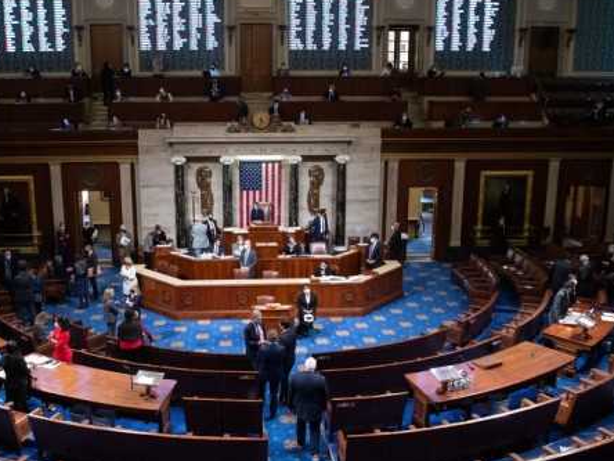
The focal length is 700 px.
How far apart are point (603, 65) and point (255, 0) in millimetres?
11037

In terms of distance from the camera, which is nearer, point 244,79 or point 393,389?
point 393,389

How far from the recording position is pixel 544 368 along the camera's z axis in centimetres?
900

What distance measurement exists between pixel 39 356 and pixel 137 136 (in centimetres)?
921

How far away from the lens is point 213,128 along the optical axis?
17.1 metres

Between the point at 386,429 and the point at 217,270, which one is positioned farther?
the point at 217,270

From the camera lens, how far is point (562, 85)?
840 inches

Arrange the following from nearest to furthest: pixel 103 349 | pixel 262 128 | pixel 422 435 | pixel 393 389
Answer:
1. pixel 422 435
2. pixel 393 389
3. pixel 103 349
4. pixel 262 128

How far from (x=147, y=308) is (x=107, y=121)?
6872 mm

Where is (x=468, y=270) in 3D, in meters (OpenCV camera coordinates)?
(3.55, 0.89, 15.76)

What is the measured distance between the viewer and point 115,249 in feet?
55.9

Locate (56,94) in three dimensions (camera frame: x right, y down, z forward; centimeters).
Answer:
(-711, -384, 1953)

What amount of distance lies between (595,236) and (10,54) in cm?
1726

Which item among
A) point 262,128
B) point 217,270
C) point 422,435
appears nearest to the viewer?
point 422,435

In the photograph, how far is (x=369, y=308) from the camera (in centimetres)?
1403

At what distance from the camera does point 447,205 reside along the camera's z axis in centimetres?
1840

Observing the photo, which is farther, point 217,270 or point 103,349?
point 217,270

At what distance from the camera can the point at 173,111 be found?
60.2ft

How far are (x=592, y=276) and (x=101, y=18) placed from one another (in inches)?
590

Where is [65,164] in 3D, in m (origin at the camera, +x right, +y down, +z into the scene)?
(-6.04, -1.66, 17.27)

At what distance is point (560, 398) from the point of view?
7.99 meters

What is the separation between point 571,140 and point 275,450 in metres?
13.1

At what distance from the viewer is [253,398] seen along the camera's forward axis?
8717 millimetres
